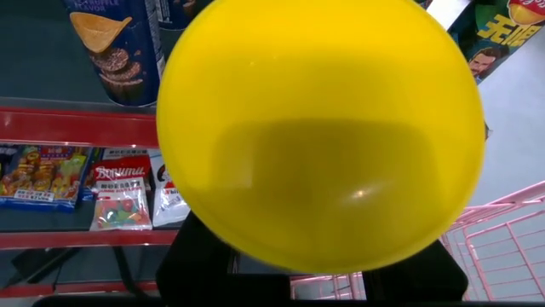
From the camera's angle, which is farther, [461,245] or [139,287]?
[139,287]

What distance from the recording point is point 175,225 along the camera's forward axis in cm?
66.2

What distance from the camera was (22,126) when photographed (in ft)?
0.948

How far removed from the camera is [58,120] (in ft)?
0.946

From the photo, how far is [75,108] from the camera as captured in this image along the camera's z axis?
0.290 metres

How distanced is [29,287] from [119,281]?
0.267 metres

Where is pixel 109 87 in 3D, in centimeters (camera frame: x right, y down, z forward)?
(-15.6, -6.8, 27.0)

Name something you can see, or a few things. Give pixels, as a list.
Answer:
- pink cart (502,247)

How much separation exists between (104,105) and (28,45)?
13.3 cm

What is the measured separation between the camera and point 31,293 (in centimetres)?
90.1

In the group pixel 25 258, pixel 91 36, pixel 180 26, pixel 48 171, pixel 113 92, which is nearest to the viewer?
pixel 91 36

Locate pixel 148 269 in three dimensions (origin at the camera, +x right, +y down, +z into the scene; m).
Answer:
(-0.420, 0.385, 0.966)

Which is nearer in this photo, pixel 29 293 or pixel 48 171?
pixel 48 171

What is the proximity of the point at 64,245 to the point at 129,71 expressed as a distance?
0.584m

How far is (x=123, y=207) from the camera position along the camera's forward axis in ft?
2.108

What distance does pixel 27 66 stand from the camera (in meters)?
0.309

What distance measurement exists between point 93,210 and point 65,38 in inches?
17.05

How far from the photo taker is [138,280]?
0.944 meters
